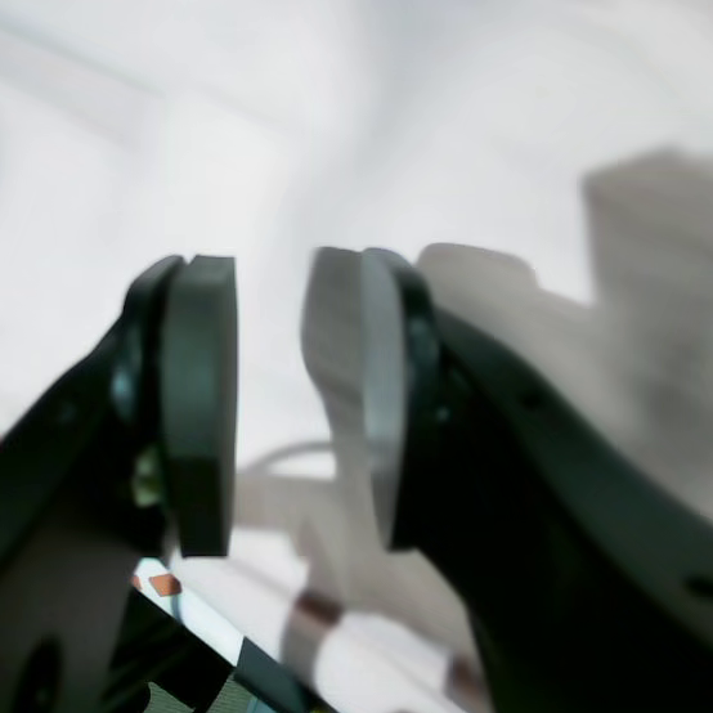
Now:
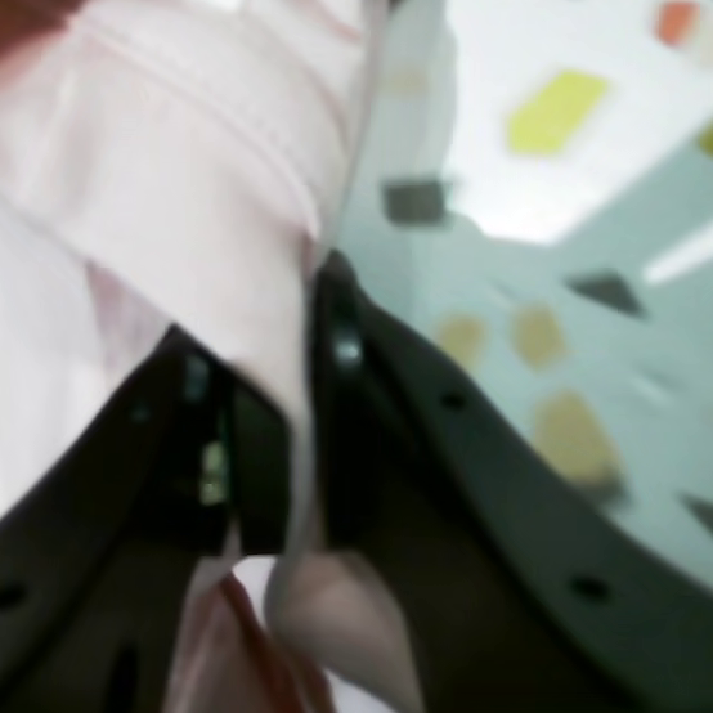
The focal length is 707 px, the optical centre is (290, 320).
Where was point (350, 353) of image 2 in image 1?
on the gripper
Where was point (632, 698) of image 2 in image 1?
on the gripper
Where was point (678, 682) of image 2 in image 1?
on the gripper
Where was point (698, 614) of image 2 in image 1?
on the gripper
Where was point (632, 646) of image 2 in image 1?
on the gripper
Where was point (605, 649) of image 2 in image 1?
on the gripper
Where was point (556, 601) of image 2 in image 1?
on the gripper
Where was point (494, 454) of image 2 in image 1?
on the gripper
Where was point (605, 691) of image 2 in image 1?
on the gripper
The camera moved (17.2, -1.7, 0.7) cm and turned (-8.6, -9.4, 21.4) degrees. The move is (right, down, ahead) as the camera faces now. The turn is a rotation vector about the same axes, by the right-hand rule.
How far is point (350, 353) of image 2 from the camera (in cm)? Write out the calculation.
Same point in image 1: it moves with the camera, so can't triangulate
Depth by eye ~ 8.9 cm
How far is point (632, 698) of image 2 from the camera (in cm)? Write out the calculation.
Same point in image 1: it moves with the camera, so can't triangulate
Depth by eye ~ 4.7 cm
